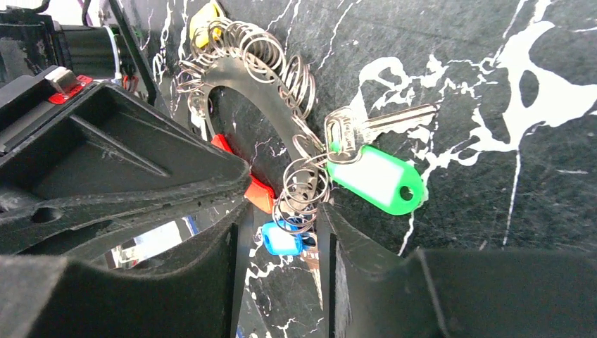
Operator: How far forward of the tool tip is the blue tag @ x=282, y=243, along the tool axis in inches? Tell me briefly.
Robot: 0.3 in ahead.
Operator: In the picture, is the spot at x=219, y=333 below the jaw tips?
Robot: Yes.
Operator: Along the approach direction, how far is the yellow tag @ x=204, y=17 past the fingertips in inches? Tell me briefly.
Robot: 5.3 in in the pointing direction.
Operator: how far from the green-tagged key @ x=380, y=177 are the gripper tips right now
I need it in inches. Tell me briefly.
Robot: 2.0 in.
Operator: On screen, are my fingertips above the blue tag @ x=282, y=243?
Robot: Yes.
